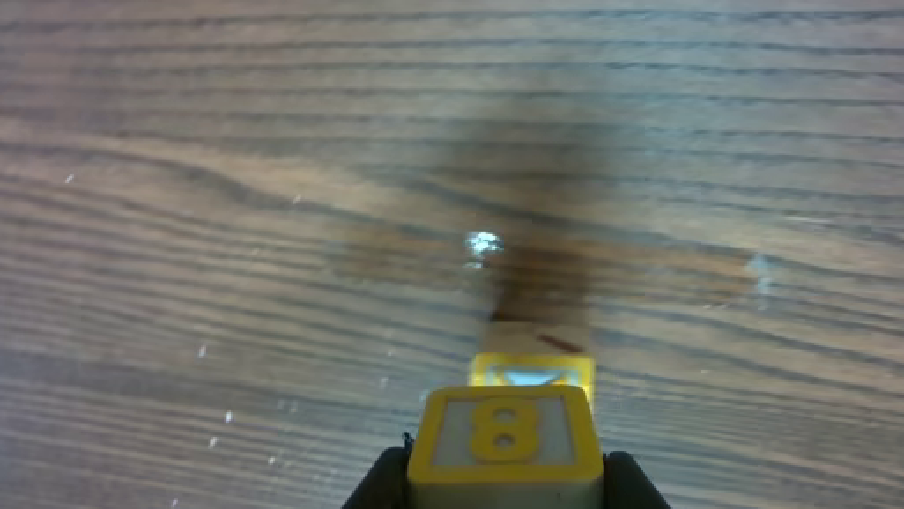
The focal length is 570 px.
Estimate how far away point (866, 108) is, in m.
0.15
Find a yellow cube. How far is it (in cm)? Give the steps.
Pixel: (506, 458)
Edges: (411, 488), (601, 488)
Size in pixels = 601 - 411 = 190 px
True size ≈ 2.6 cm
Depth = focal length × true size / size in pixels = 570 × 2.6 / 190 = 7.8 cm
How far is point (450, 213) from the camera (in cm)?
16.7
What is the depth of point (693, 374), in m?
0.17
